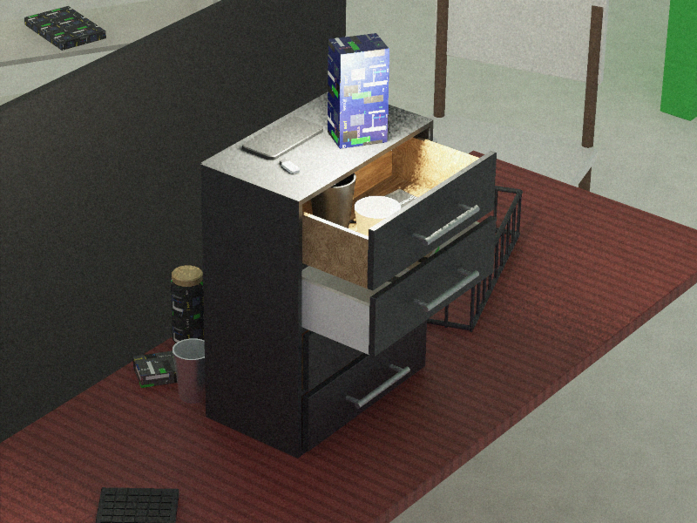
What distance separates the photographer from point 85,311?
15.185ft

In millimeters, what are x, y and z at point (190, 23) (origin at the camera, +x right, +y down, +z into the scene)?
(-318, -480, 4600)

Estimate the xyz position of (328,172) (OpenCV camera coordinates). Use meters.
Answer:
(-0.032, -0.147, 3.769)

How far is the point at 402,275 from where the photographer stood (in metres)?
3.746

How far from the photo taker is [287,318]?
3.807 m

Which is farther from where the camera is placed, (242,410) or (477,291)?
(477,291)

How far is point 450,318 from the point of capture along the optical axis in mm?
4338

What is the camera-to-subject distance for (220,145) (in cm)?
481.6

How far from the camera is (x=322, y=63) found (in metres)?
5.022

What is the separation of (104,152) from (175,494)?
946 millimetres

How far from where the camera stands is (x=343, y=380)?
12.962ft

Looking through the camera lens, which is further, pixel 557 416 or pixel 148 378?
pixel 557 416

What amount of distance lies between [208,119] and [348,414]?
984 mm

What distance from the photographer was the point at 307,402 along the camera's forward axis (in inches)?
152.73

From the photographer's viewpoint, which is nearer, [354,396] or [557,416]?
[354,396]

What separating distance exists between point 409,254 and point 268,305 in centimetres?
26.3

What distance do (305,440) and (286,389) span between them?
0.106 m
